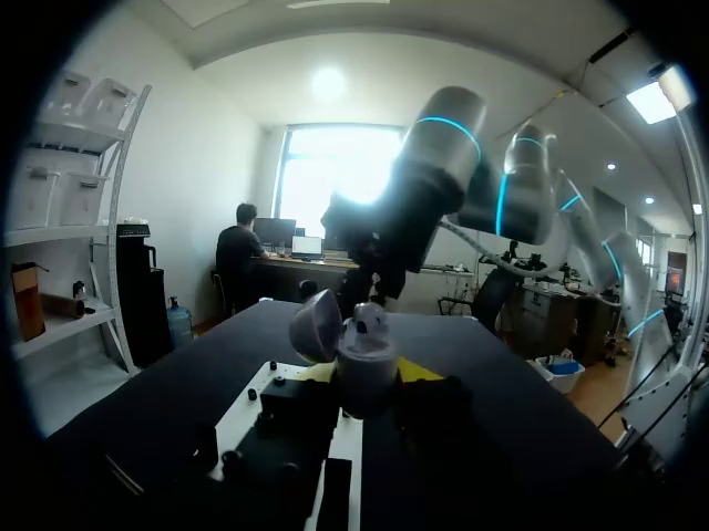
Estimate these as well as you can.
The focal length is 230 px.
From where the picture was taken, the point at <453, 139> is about 20.4 centimeters away.
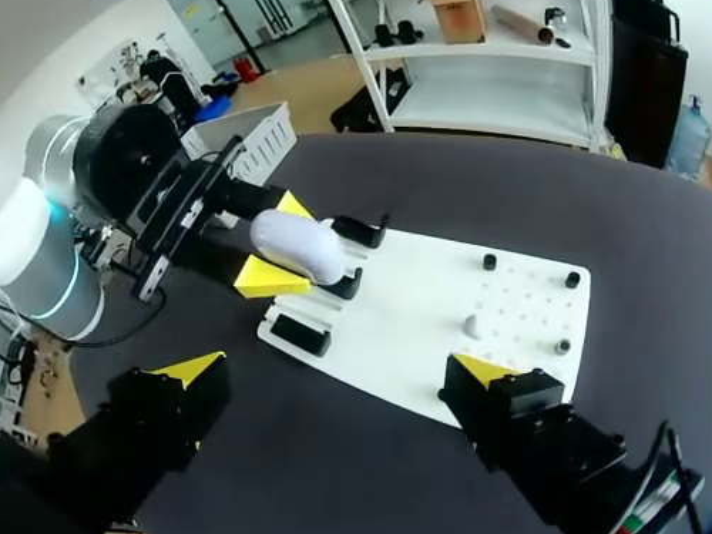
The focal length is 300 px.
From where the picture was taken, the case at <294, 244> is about 14.4 centimeters away.
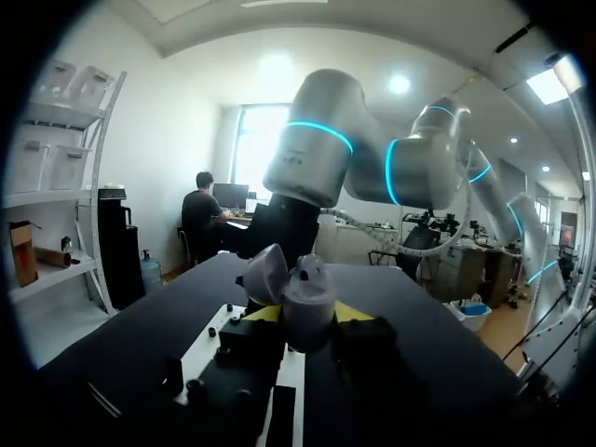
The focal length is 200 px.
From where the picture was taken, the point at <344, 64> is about 156.2 centimeters away.
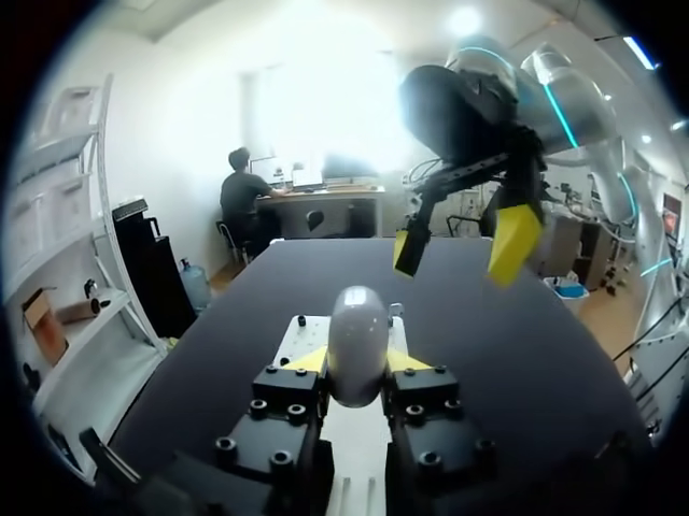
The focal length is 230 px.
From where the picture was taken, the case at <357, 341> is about 7.3 centimeters away.
